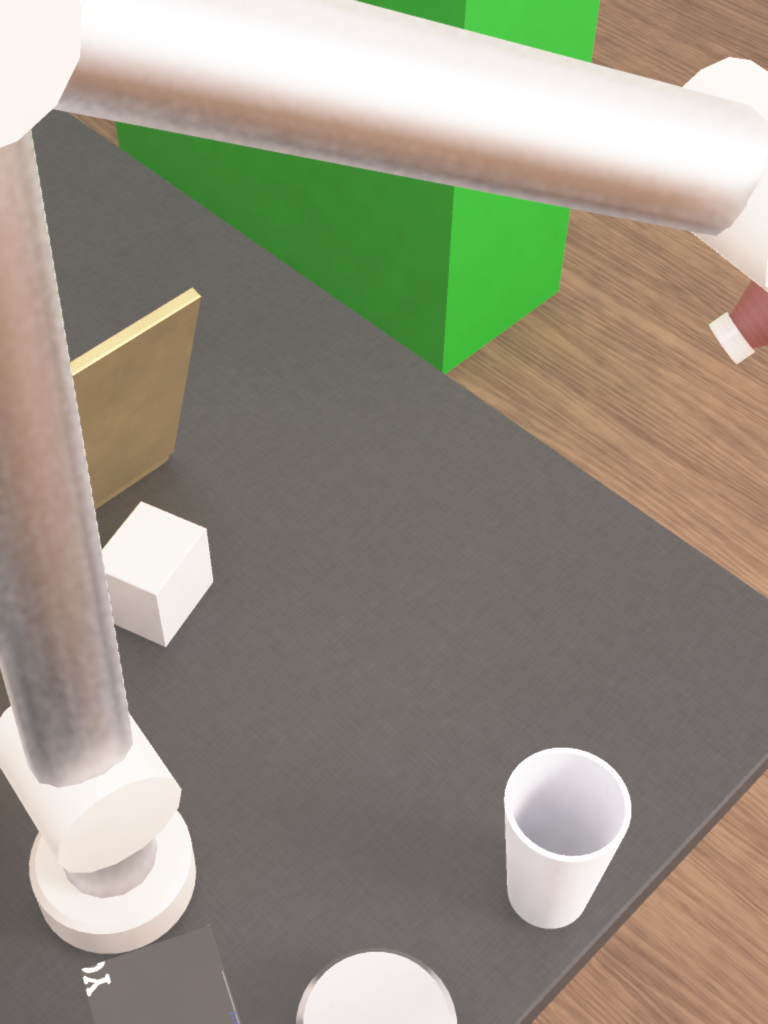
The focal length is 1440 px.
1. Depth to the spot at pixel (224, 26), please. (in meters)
0.435 m
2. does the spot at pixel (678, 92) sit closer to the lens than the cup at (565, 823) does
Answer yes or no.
yes
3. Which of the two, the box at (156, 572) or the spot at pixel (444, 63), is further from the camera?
the box at (156, 572)
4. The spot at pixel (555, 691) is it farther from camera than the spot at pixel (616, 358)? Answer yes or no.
no
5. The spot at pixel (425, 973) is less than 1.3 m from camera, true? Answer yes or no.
yes
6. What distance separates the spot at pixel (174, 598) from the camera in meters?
0.928 m
